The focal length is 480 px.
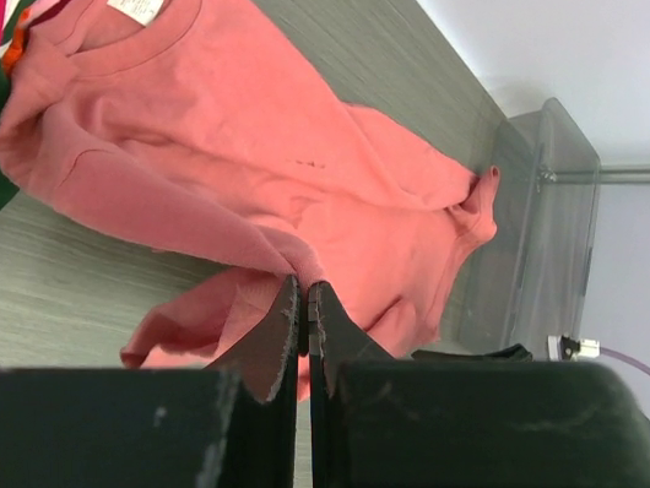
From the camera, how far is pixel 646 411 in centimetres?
77.5

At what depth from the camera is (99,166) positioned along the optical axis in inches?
7.92

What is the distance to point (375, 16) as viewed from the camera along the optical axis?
1.798 feet

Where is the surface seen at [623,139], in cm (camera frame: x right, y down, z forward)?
(49.8, -17.5, 79.6)

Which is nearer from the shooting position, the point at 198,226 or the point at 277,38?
the point at 198,226

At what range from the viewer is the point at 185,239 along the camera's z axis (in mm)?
173

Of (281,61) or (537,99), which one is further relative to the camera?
(537,99)

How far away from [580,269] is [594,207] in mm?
124

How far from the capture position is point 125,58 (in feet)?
1.098

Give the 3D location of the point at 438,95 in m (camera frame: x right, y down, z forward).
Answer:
(0.155, -0.204, 0.652)

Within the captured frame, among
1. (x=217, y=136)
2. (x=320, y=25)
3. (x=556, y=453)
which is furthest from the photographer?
(x=320, y=25)

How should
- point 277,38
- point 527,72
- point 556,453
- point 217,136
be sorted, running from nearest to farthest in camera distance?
point 556,453 < point 217,136 < point 277,38 < point 527,72

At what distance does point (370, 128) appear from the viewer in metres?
0.545

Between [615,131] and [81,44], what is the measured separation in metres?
0.795

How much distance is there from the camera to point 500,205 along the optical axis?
770 millimetres

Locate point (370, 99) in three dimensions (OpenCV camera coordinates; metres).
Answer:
(0.053, -0.167, 0.553)

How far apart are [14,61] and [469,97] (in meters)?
0.606

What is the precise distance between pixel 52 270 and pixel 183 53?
18.6cm

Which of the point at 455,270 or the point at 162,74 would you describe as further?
the point at 455,270

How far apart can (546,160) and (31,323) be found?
2.760 ft

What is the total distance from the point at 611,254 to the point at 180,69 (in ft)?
2.722

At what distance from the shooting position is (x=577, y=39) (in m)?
0.608

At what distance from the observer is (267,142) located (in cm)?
43.1
